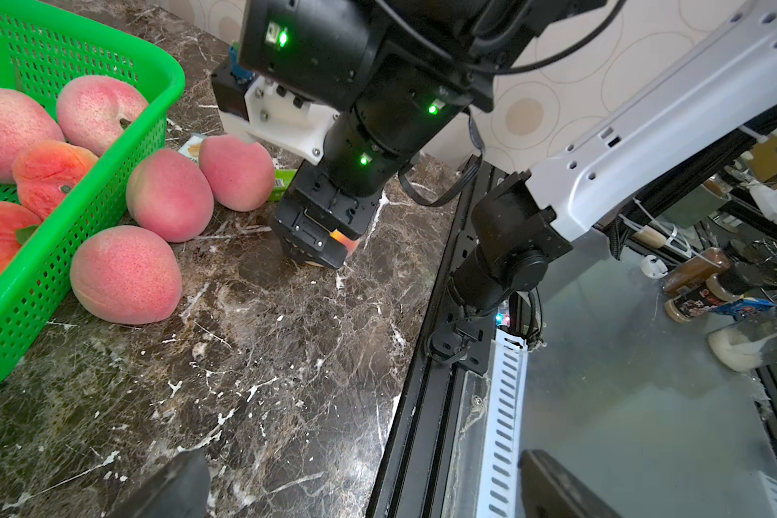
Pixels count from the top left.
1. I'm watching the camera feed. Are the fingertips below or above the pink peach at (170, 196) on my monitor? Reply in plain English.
In the picture, the fingertips are below the pink peach at (170, 196).
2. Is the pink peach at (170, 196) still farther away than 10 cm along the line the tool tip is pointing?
yes
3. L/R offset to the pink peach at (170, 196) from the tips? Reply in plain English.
The side-to-side move that centers the gripper on the pink peach at (170, 196) is 17.2 cm to the left.
